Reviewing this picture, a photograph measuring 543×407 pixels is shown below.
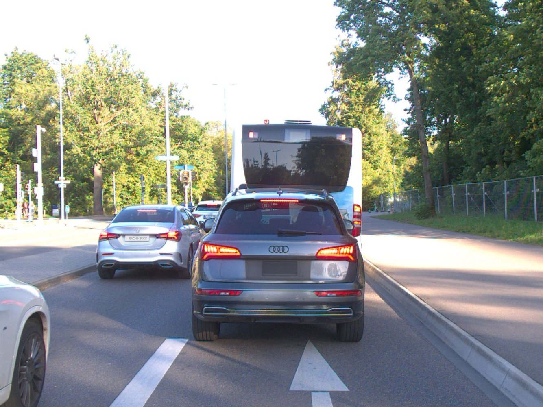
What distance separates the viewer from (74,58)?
68479 mm

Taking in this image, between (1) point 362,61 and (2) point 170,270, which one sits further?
(1) point 362,61

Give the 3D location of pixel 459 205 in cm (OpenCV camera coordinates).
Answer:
(1229, 9, 4249)

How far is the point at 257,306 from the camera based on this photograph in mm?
6474

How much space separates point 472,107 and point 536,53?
32.5ft

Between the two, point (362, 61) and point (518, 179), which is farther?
point (362, 61)

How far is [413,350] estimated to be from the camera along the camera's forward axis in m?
6.84

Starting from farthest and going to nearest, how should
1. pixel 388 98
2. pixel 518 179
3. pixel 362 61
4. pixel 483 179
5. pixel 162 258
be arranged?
pixel 388 98 → pixel 362 61 → pixel 483 179 → pixel 518 179 → pixel 162 258

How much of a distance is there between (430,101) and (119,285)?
116ft

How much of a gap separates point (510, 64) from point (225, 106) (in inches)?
1352

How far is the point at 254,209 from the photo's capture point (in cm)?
687

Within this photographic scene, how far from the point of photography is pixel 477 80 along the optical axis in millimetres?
38111

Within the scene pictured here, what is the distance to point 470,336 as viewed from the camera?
22.0 feet

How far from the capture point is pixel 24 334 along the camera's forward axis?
4.62 m

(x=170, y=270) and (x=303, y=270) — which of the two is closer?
(x=303, y=270)

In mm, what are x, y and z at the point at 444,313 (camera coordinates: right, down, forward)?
(2122, 1287, 7963)

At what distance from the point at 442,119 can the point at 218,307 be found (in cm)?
4280

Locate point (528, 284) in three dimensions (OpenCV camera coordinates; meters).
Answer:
(4.00, 1.21, 10.07)

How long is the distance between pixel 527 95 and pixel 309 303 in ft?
104

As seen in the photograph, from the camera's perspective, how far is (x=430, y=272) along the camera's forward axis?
40.1 feet

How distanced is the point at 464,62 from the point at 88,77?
42.3 m

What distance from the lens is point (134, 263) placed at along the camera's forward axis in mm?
12124

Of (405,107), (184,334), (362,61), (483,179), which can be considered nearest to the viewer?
(184,334)
